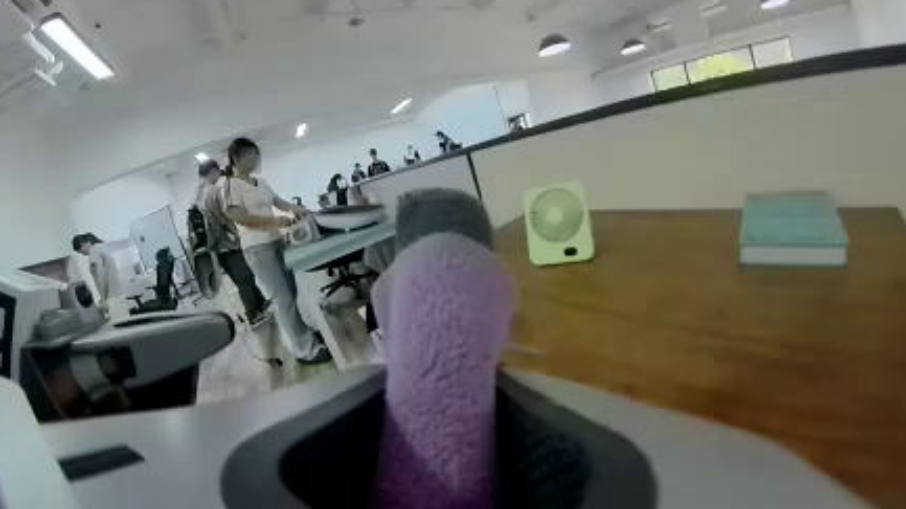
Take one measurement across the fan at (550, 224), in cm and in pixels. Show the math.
True size ≈ 12.9 cm
Edges: (525, 227), (588, 220)
Size in the image = sqrt((588 - 525)^2 + (227 - 220)^2) = 63 px
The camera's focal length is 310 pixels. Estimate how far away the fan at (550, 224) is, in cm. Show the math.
Distance = focal length * true size / size in the image = 310 * 12.9 / 63 = 63.5 cm
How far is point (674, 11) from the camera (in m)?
4.394
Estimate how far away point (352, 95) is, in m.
4.319
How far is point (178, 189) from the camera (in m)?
4.374
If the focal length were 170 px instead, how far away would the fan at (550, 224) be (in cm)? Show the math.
Distance = focal length * true size / size in the image = 170 * 12.9 / 63 = 34.8 cm
